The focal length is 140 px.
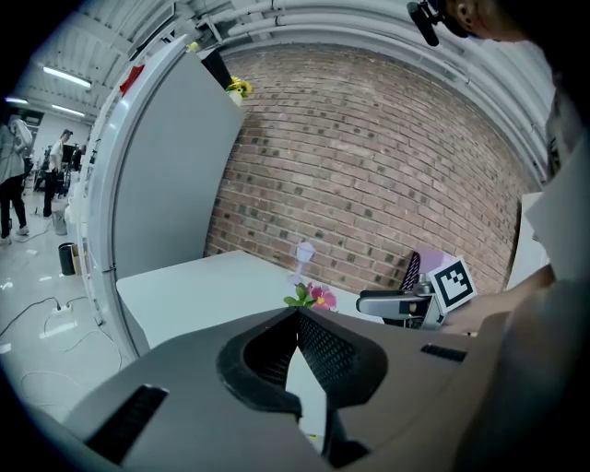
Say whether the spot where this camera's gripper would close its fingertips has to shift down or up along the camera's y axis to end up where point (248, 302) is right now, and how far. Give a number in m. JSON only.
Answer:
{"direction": "down", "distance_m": 0.144}

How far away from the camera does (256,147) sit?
0.714 metres

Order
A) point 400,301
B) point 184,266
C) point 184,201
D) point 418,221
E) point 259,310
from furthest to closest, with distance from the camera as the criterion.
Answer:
point 418,221 > point 184,201 > point 184,266 > point 259,310 > point 400,301

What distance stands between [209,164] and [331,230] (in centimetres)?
68.5

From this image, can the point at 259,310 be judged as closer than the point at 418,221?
Yes

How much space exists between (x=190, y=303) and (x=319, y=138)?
2.865ft

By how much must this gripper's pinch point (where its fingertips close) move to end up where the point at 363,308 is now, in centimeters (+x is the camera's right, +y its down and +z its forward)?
(9.9, 6.0, 7.9)

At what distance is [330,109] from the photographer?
619mm

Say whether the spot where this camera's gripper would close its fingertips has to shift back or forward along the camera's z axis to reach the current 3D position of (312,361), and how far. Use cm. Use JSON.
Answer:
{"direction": "back", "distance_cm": 3.0}

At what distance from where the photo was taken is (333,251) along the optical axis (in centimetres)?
67.7

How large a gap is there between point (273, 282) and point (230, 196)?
558mm

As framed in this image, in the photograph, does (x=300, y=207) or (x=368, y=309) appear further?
(x=300, y=207)

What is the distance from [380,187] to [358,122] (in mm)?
392

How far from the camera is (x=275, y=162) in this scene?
70.0 cm

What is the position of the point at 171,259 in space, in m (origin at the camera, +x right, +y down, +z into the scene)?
(-0.584, 0.112, 0.523)

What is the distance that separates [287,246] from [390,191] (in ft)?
1.974

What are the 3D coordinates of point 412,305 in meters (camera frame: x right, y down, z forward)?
(0.182, 0.108, 0.163)

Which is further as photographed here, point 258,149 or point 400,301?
point 258,149

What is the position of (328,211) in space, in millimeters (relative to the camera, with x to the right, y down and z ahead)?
(166, -119, 668)

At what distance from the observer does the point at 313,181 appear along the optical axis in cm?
67.1

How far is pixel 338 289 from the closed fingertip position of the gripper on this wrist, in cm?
62.3

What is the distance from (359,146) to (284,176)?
0.431 meters

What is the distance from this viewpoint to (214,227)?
2.601ft

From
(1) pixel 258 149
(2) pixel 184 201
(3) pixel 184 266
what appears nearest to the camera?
(3) pixel 184 266

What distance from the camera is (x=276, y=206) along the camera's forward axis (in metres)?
0.715

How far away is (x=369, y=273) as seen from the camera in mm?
649

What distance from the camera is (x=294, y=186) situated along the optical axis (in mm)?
690
